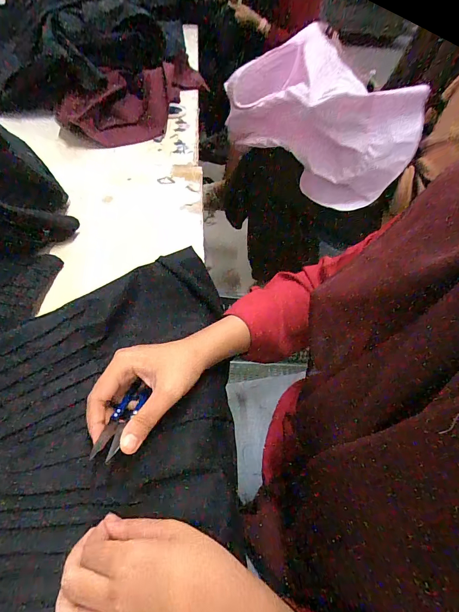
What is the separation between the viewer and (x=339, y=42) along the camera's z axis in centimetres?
73.8

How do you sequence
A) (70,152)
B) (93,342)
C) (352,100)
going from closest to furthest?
(93,342)
(352,100)
(70,152)

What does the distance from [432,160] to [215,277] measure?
98.5 cm

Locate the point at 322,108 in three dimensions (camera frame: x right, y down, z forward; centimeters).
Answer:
(17.5, -37.0, 63.0)

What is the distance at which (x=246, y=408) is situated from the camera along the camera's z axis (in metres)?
0.514

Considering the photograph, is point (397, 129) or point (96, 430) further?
point (397, 129)

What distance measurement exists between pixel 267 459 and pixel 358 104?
61.0 centimetres

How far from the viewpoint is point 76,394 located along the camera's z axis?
0.322 meters

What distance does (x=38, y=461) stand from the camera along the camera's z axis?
326mm

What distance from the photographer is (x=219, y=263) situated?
1501mm

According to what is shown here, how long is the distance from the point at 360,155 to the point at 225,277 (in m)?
0.921

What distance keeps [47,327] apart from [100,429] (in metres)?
0.119

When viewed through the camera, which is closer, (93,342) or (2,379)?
(2,379)

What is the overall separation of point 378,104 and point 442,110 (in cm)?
15.1

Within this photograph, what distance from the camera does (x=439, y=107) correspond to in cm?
63.5

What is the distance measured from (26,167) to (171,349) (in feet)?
1.111

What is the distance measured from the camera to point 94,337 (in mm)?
344

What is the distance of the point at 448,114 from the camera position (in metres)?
0.636

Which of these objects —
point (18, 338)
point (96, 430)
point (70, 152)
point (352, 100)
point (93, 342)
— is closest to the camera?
point (96, 430)

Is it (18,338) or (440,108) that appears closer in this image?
(18,338)

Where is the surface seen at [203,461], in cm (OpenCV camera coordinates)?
(-3.3, 19.3, 41.7)

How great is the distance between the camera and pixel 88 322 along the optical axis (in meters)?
0.344

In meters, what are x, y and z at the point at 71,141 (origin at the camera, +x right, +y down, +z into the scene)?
(-0.322, -0.335, 0.683)
